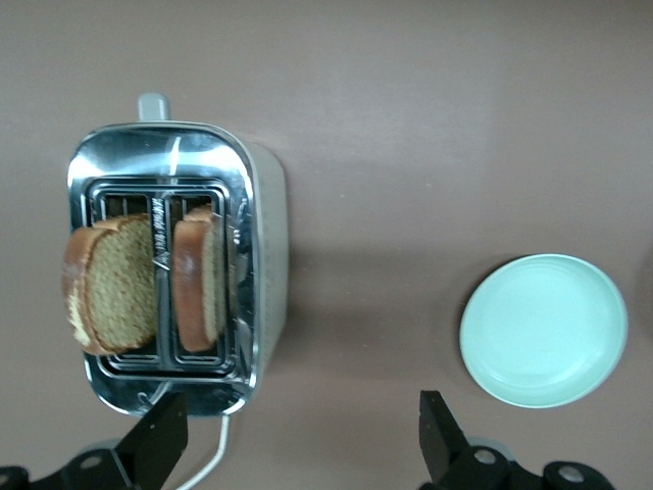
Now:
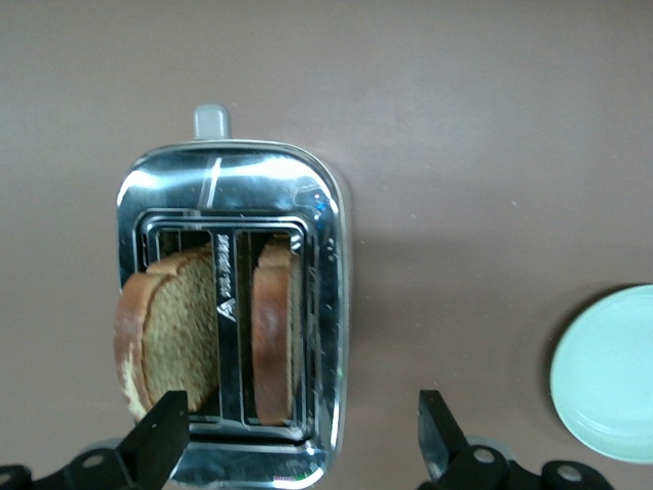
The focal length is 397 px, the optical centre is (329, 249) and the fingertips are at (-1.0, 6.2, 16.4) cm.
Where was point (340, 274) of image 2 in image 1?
[255, 231]
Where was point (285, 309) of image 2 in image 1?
[200, 253]
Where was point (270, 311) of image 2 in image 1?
[188, 253]
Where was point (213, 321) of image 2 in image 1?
[154, 275]
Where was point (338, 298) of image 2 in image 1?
[252, 250]
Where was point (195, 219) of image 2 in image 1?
[134, 186]
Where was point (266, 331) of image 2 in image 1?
[185, 268]
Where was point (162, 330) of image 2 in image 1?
[104, 273]
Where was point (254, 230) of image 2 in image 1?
[183, 195]
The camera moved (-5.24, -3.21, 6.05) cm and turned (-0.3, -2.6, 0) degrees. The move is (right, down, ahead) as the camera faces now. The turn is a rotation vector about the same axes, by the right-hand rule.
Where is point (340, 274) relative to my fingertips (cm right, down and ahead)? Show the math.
In image 1: (255, 231)
Lens distortion: small
With the camera's turn undone = (255, 231) rotated by (0.3, 2.6, 0) degrees = (273, 229)
Disparity in x = 273 - 340 = -67 px
Pixels from centre = 273 - 329 = -56 px
Depth = (focal length * move right - pixels from centre * move ahead) / disparity = (397 * (-5.24) - (-56) * 6.05) / (-67) = (-2080.28 - (-338.8)) / (-67) = -1741.48 / (-67) = 26.0 cm
Right of the camera = (x - centre x) * depth / focal length = (340 - 329) * 26.0 / 397 = 0.7 cm
Down from the camera = (y - centre y) * depth / focal length = (274 - 249) * 26.0 / 397 = 1.6 cm
Offset = (right, down, depth) - fingertips = (0.7, 1.6, 26.0) - (-1.0, 6.2, 16.4) = (1.7, -4.6, 9.6) cm
Is that point where the fingertips would close? no
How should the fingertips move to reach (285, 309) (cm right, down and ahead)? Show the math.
In image 1: (200, 253)
Lens distortion: small
With the camera's turn undone = (200, 253) rotated by (0.3, 2.6, 0) degrees = (220, 251)
Disparity in x = 220 - 285 = -65 px
Pixels from centre = 220 - 329 = -109 px
Depth = (focal length * move right - pixels from centre * move ahead) / disparity = (397 * (-5.24) - (-109) * 6.05) / (-65) = (-2080.28 - (-659.45)) / (-65) = -1420.83 / (-65) = 21.9 cm
Right of the camera = (x - centre x) * depth / focal length = (285 - 329) * 21.9 / 397 = -2.4 cm
Down from the camera = (y - centre y) * depth / focal length = (309 - 249) * 21.9 / 397 = 3.3 cm
Offset = (right, down, depth) - fingertips = (-2.4, 3.3, 21.9) - (-1.0, 6.2, 16.4) = (-1.4, -2.9, 5.5) cm
Is that point where the fingertips would close? no
